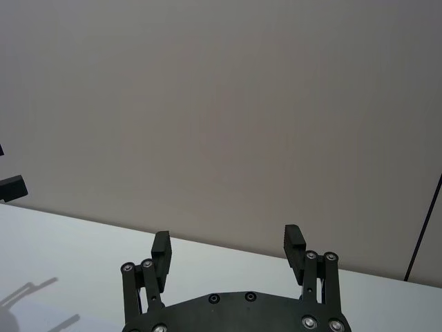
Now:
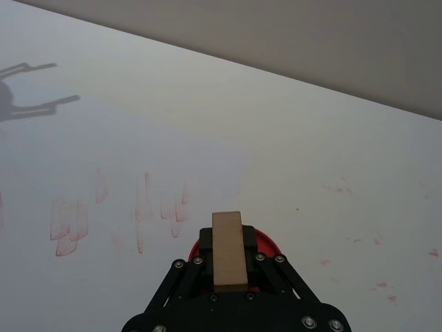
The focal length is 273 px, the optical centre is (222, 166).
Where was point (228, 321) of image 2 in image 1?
on the gripper
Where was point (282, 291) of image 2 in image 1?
on the gripper
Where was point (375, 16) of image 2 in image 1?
[308, 211]
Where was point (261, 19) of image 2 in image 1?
[226, 215]
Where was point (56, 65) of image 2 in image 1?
[58, 279]
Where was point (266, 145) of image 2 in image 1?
out of view
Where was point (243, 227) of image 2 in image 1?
out of view
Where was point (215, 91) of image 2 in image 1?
[197, 285]
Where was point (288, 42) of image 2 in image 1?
[250, 229]
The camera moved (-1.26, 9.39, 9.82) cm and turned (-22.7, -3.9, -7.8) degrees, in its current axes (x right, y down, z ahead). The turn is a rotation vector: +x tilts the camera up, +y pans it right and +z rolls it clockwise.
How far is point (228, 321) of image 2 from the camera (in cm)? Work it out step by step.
Same point in image 1: it moves with the camera, so can't triangulate
Depth by eye ≈ 9.7 cm
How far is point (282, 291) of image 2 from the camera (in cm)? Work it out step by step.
Same point in image 1: it moves with the camera, so can't triangulate
Depth by eye ≈ 11.9 cm
